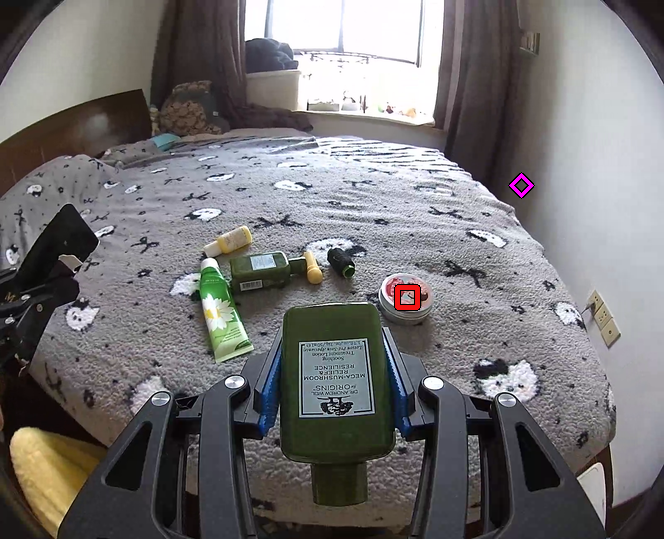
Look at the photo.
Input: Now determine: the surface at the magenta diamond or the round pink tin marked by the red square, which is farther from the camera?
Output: surface at the magenta diamond
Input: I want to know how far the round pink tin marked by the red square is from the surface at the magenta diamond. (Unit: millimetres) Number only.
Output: 1590
